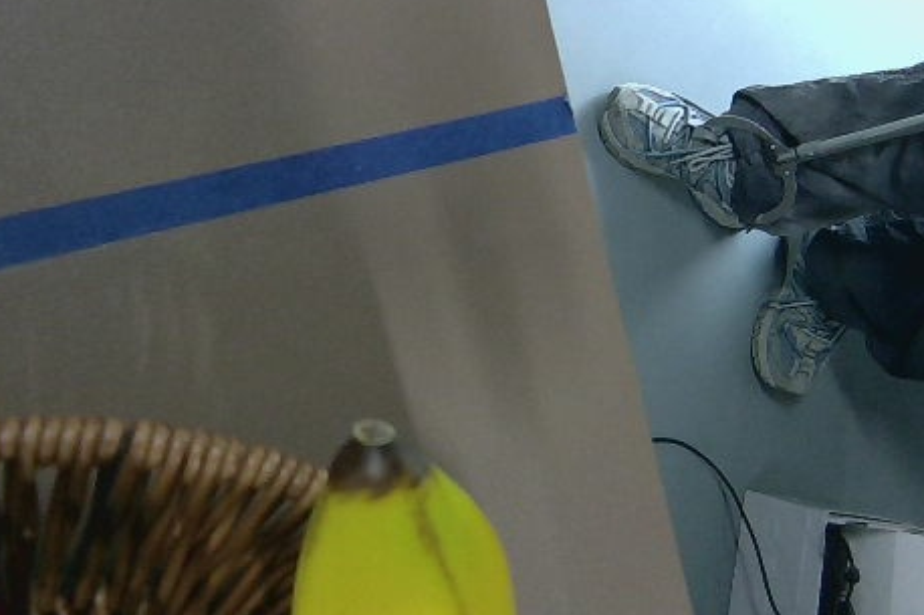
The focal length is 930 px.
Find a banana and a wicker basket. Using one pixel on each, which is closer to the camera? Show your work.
Banana: pixel (404, 593), depth ≈ 13.4 cm
Wicker basket: pixel (144, 539), depth ≈ 17.5 cm
Compare the depths: 13.4 < 17.5
Closer: banana
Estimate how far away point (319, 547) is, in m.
0.14
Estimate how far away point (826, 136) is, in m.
1.08
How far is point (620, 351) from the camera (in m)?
0.24
